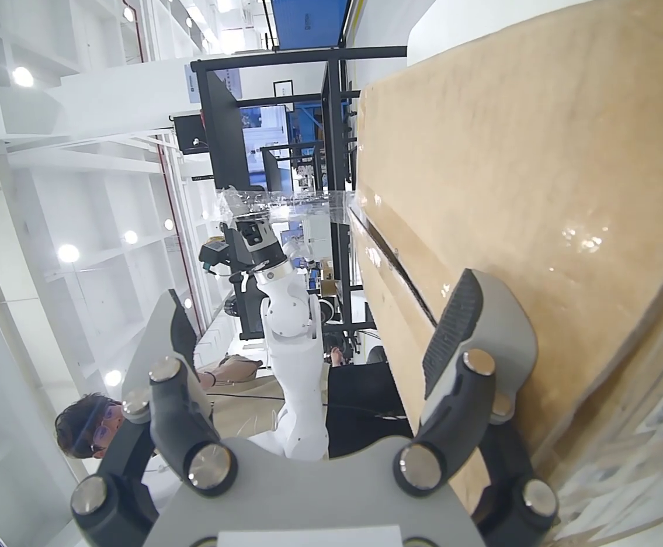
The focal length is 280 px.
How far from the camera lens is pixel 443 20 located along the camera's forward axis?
39.4 cm

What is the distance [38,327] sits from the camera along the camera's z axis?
2995 millimetres

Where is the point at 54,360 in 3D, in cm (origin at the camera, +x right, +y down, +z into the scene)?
(-317.6, 100.8, 309.7)

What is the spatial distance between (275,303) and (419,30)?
560 mm

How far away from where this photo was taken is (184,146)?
12.704ft

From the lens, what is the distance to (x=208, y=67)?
0.676 meters

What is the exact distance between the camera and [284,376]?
1.748 feet

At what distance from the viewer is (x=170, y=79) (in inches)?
135.00

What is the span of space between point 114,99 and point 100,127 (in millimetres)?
457

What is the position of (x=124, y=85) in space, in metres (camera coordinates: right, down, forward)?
(-2.717, -2.438, 3.407)

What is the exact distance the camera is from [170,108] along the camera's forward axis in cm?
359.8

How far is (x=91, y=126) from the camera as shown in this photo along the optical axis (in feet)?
11.761

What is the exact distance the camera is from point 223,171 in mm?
782

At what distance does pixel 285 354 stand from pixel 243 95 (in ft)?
13.499

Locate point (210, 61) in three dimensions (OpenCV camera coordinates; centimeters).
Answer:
(-30.9, -52.9, 66.9)
